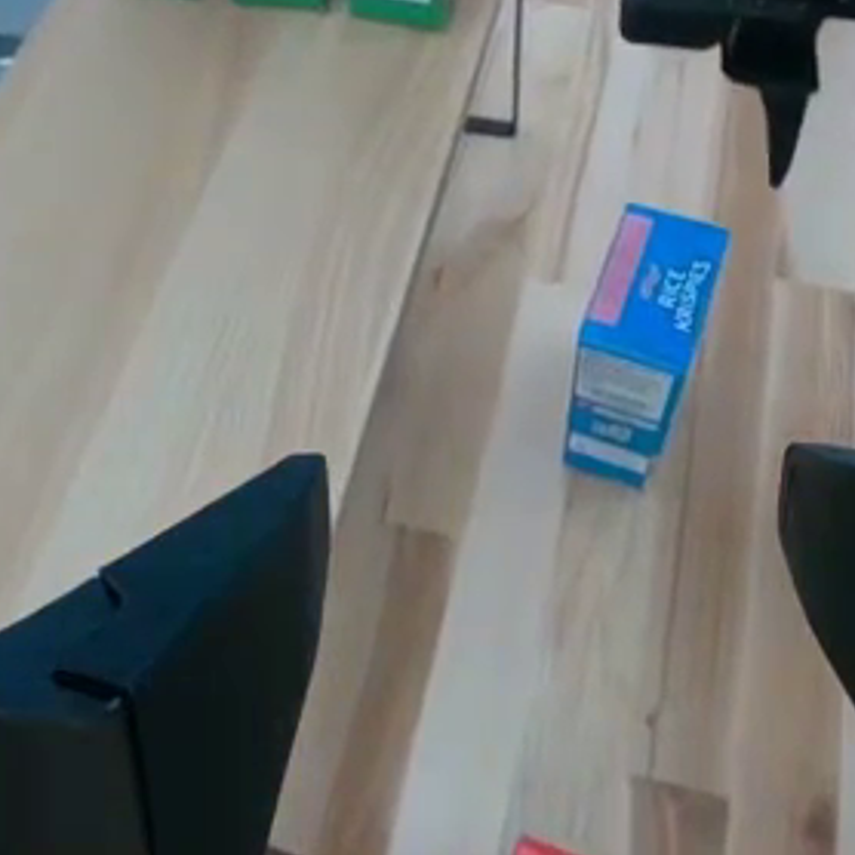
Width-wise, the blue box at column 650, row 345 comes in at 4.3 centimeters.
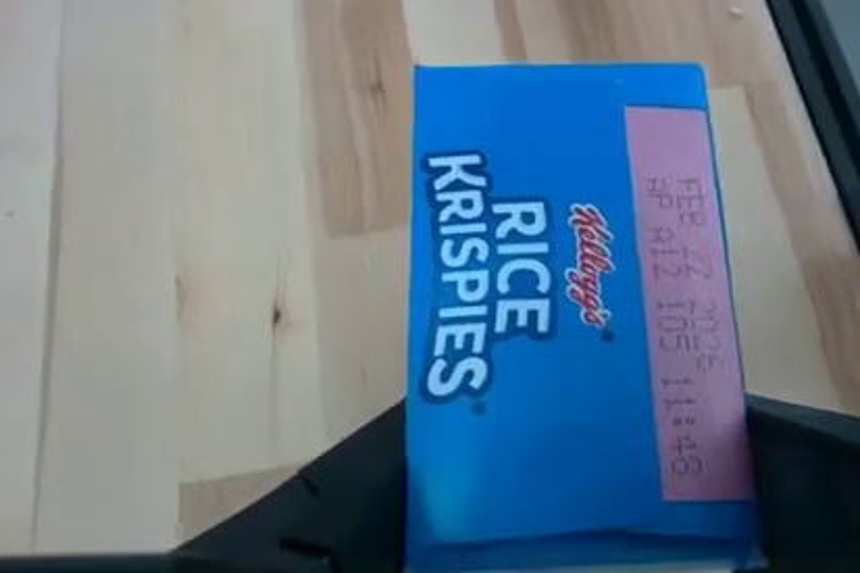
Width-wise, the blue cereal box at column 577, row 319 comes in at 4.2 centimeters.
